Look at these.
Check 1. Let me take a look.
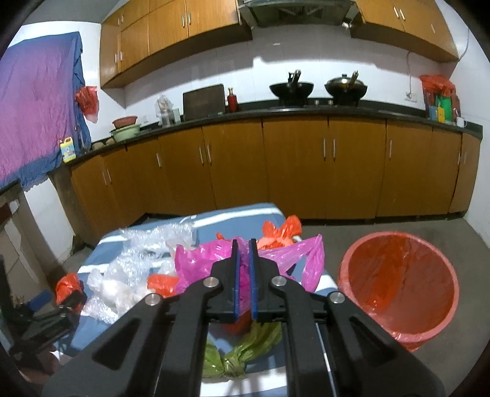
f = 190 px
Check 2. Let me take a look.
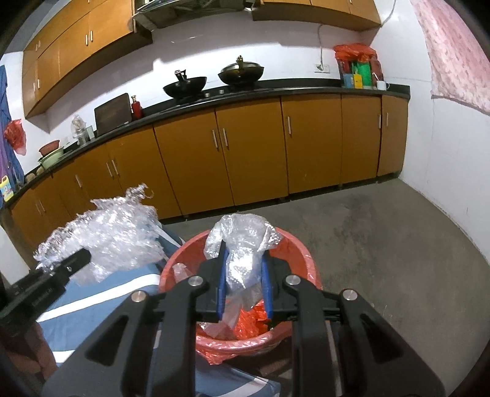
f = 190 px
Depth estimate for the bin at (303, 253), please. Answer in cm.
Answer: 31.5 cm, roughly.
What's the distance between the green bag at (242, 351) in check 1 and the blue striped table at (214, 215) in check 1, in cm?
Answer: It comes to 37.9 cm.
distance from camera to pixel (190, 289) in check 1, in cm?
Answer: Maybe 7.0 cm.
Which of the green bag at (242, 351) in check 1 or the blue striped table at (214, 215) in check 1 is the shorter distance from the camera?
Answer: The green bag.
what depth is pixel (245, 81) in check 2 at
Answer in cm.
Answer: 107.7 cm, roughly.
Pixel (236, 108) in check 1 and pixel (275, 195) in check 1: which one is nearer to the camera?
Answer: The closer one is pixel (275, 195) in check 1.
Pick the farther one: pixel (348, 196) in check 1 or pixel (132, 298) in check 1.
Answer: It would be pixel (348, 196) in check 1.
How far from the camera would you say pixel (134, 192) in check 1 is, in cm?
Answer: Roughly 144.1 cm.
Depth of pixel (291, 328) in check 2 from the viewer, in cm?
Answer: Maybe 20.1 cm.
